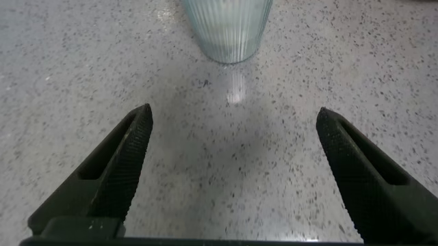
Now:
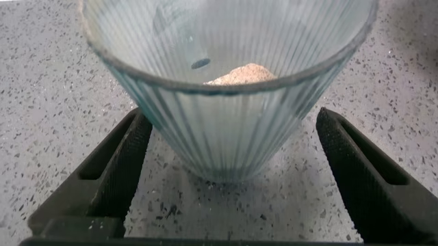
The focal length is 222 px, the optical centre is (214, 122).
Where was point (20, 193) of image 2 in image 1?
[116, 88]
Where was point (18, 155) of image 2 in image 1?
[104, 69]
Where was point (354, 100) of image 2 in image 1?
[311, 3]
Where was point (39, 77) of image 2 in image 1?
[94, 19]
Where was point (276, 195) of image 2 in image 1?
[263, 66]
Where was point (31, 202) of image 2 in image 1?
[124, 92]
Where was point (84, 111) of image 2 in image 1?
[135, 37]
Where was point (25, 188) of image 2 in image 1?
[117, 85]
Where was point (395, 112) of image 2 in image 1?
[337, 8]
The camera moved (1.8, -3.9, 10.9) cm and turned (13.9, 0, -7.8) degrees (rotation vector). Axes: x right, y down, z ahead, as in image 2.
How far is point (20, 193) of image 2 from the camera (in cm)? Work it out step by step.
Match in image 1: (116, 88)
Lens distortion: small
Without the rotation = (116, 88) rotated by (-13.9, 0, 7.8) degrees = (119, 129)
Disparity in x = 119 - 20 = 99 px
Pixels from centre = 119 - 214 = -95 px
Depth = (focal length * move right - pixels from centre * move ahead) / disparity = (222 * 1.8 - (-95) * 10.9) / 99 = (399.6 - (-1035.5)) / 99 = 1435.1 / 99 = 14.5 cm
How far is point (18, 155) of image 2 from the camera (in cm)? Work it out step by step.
Match in image 1: (104, 69)
Lens distortion: small
Without the rotation = (104, 69) rotated by (-13.9, 0, 7.8) degrees = (112, 110)
Disparity in x = 112 - 18 = 94 px
Pixels from centre = 112 - 214 = -102 px
Depth = (focal length * move right - pixels from centre * move ahead) / disparity = (222 * 1.8 - (-102) * 10.9) / 94 = (399.6 - (-1111.8)) / 94 = 1511.4 / 94 = 16.1 cm
